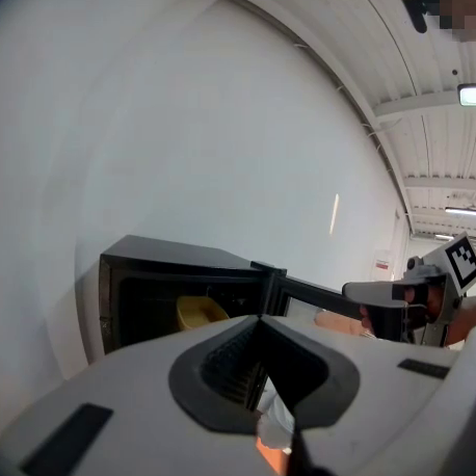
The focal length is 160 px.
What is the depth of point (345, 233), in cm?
133.8
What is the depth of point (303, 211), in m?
0.97
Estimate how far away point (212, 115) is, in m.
0.57
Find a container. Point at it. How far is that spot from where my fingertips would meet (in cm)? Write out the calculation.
Where the fingertips would meet: pixel (266, 312), depth: about 11.0 cm
Container: pixel (199, 310), depth: about 43.1 cm
Forward = object depth - fingertip depth = 43.1 - 11.0 = 32.1 cm
Right of the fingertips: about -17.8 cm
Down from the fingertips: about 15.7 cm
Total distance = sqrt(forward^2 + right^2 + down^2) = sqrt(32.1^2 + (-17.8)^2 + 15.7^2) = 39.9 cm
